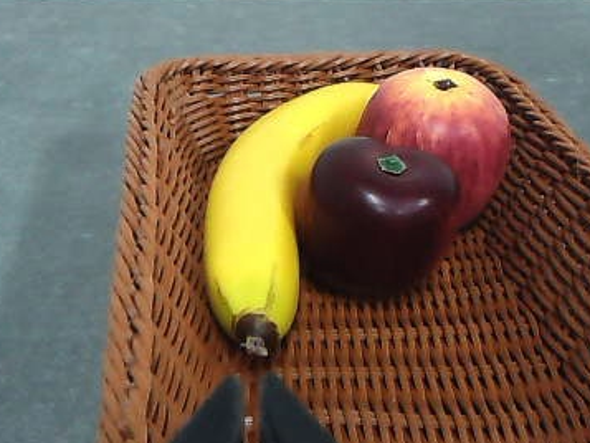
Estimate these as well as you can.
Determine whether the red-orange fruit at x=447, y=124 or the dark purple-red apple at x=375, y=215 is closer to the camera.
The dark purple-red apple.
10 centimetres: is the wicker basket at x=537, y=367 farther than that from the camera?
Yes.
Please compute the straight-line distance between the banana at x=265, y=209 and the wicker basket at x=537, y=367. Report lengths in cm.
11.8 centimetres.
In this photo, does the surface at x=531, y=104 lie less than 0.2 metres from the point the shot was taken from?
No.
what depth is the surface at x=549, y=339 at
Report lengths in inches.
11.6 inches.
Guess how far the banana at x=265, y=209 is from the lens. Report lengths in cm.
29.4 centimetres.
